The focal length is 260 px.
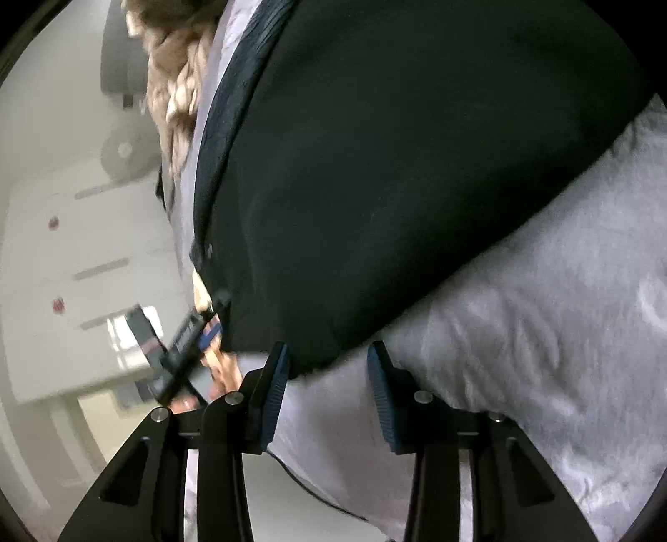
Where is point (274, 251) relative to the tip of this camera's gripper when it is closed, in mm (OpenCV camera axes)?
(-32, -55, 12)

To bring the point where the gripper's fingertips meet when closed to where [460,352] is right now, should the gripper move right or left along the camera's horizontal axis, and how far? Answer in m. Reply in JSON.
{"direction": "right", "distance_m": 0.042}

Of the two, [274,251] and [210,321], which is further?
[210,321]

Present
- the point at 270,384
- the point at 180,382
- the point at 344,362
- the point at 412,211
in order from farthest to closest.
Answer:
1. the point at 180,382
2. the point at 344,362
3. the point at 270,384
4. the point at 412,211

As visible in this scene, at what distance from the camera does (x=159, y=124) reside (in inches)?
17.23

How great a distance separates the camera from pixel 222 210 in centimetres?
22.1

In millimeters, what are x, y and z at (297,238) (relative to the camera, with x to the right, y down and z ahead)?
(-15, -22, 124)

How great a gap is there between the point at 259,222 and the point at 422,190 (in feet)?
0.35

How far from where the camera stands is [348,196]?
0.09m

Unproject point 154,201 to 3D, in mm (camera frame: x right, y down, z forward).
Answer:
(-1323, -621, 1544)

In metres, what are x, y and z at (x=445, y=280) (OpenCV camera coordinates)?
(0.038, -0.001, 0.076)

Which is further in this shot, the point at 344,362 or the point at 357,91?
the point at 344,362

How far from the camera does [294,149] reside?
0.361 feet

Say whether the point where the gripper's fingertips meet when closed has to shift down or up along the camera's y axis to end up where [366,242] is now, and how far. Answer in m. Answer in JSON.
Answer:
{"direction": "up", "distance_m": 0.051}

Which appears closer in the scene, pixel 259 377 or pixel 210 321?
pixel 259 377

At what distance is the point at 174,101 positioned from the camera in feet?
0.90

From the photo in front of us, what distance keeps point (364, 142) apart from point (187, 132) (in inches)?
15.99

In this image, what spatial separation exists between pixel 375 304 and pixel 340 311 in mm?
20

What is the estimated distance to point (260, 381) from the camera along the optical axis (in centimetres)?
9.3

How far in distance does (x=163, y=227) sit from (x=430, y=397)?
195.5 centimetres

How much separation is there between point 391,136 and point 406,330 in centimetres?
7.0

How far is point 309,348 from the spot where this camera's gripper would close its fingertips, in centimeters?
1.7

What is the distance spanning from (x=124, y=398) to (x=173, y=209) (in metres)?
1.80

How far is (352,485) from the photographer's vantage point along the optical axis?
15.6 centimetres

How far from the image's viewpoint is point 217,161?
192mm

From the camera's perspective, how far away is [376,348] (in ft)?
0.34

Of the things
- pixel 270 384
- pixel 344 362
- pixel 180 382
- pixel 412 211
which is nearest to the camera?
pixel 412 211
